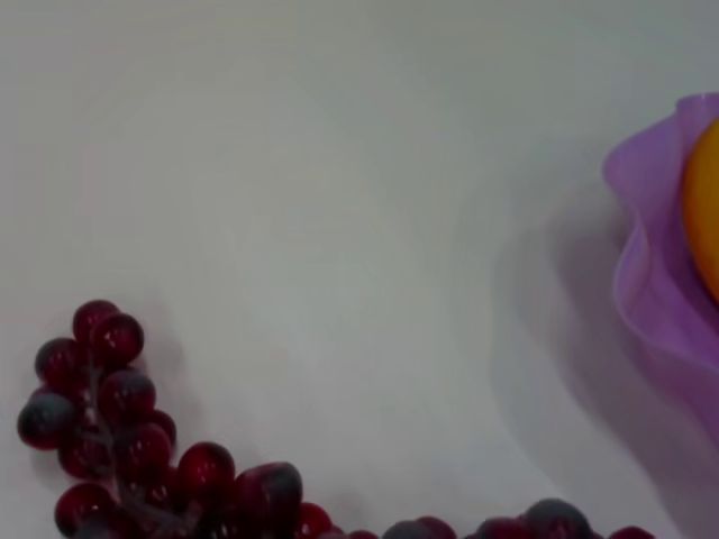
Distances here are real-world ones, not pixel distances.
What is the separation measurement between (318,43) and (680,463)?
0.30m

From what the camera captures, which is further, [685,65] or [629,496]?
[685,65]

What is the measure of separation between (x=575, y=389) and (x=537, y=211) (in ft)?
0.33

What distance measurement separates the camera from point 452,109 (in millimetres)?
389

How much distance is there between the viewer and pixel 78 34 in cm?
39.6

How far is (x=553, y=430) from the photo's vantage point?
0.910 ft

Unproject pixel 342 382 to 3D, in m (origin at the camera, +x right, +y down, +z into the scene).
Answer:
(-0.004, 0.045, 0.281)

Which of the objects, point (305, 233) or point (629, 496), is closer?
point (629, 496)

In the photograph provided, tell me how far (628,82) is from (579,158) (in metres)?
0.08

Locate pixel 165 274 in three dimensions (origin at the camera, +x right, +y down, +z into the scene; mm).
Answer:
(-83, 1, 305)

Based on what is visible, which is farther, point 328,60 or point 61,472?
point 328,60

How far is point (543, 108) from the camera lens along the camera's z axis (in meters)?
0.40

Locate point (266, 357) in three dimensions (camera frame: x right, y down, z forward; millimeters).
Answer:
(-35, 36, 285)

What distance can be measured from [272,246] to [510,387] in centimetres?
12.4

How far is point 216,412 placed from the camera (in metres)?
0.27

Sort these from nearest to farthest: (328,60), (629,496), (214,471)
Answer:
(214,471) < (629,496) < (328,60)

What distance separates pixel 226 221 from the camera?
326 millimetres

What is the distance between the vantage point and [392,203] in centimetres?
34.3

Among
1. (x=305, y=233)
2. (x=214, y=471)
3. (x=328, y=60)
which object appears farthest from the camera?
(x=328, y=60)

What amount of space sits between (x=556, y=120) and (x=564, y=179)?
46mm

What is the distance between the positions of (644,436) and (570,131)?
0.18 m

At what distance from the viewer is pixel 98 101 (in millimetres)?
365

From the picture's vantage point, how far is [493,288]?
317 millimetres
